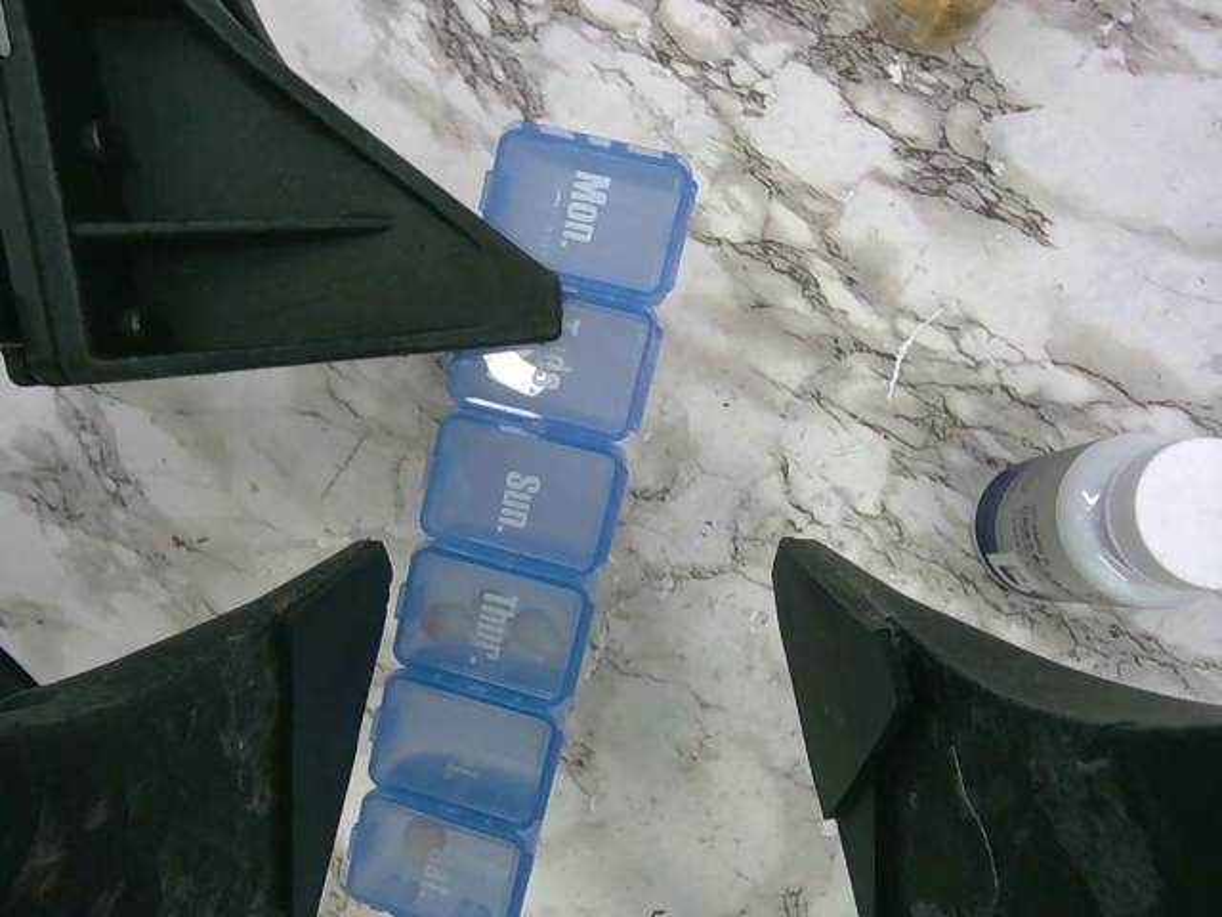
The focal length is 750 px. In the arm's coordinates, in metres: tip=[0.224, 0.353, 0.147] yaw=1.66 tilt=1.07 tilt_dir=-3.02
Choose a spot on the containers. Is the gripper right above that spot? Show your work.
Containers: pixel (512, 516)
Where the gripper would land: (581, 555)
Offset right in the picture: about -0.014 m
Offset up in the picture: about 0.007 m
Picture right, in the arm's axes = (cos(yaw), sin(yaw)) = (cos(1.66), sin(1.66)) = (-0.089, 0.996)
Picture up, in the arm's axes = (-sin(yaw), cos(yaw)) = (-0.996, -0.089)
Move = offset right * picture right + offset up * picture up = -0.014 * (-0.089, 0.996) + 0.007 * (-0.996, -0.089) = (-0.006, -0.015) m
Target = tip + move = (0.224, 0.353) + (-0.006, -0.015) = (0.218, 0.338) m
Length of the move = sqrt((-0.006)^2 + (-0.015)^2) = 0.016 m
Lined up (within 0.02 m)? 0.016 < 0.02, so yes
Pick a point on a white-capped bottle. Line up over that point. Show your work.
White-capped bottle: pixel (1108, 520)
Where the gripper would land: (581, 555)
Offset right in the picture: about 0.135 m
Offset up in the picture: about 0.010 m
Picture right, in the arm's axes = (cos(yaw), sin(yaw)) = (cos(1.66), sin(1.66)) = (-0.089, 0.996)
Picture up, in the arm's axes = (-sin(yaw), cos(yaw)) = (-0.996, -0.089)
Move = offset right * picture right + offset up * picture up = 0.135 * (-0.089, 0.996) + 0.010 * (-0.996, -0.089) = (-0.022, 0.134) m
Target = tip + move = (0.224, 0.353) + (-0.022, 0.134) = (0.202, 0.487) m
Length of the move = sqrt((-0.022)^2 + 0.134^2) = 0.136 m
Lined up before moving (within 0.02 m)? 0.136 >= 0.02, so no
